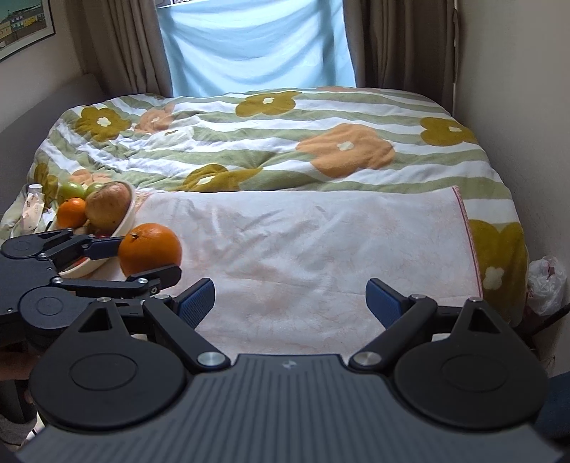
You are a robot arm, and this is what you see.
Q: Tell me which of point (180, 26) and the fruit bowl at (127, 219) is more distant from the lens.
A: Point (180, 26) is more distant.
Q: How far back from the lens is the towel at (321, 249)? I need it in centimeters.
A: Maybe 27.3 centimeters.
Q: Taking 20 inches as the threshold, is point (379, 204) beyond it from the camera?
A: No
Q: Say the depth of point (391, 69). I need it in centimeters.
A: About 111.5 centimeters from the camera.
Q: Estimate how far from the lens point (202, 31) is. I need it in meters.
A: 1.215 meters.
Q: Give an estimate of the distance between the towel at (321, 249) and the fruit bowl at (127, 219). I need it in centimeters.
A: Roughly 24.7 centimeters in a straight line.
